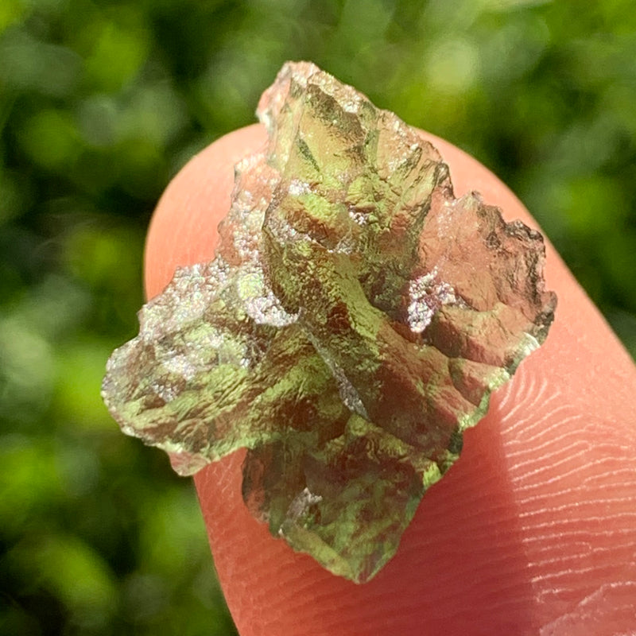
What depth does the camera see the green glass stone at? 50 mm.
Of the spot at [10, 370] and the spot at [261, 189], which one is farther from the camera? The spot at [10, 370].
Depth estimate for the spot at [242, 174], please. 54 mm.
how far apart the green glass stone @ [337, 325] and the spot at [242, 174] 9 mm.
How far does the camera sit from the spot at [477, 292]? 51 mm.
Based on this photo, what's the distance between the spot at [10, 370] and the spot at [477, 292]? 34 mm.
